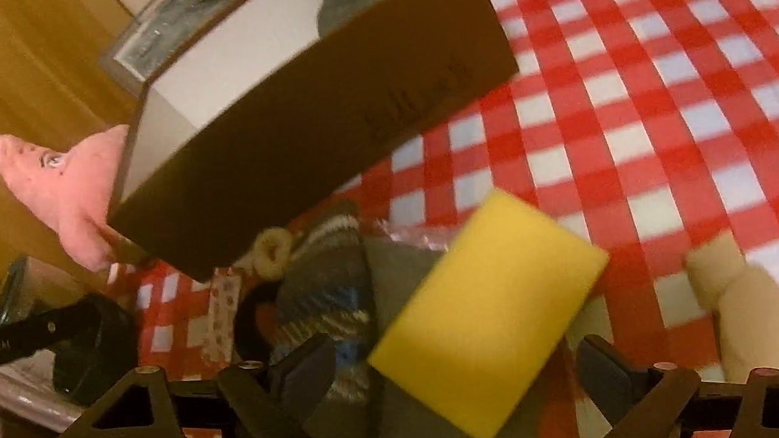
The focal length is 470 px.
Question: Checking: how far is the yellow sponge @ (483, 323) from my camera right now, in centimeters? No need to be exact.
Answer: 22 centimeters.

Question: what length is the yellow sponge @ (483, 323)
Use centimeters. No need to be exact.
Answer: 11 centimeters.

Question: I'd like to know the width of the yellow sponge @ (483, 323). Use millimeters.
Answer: 69 millimeters.

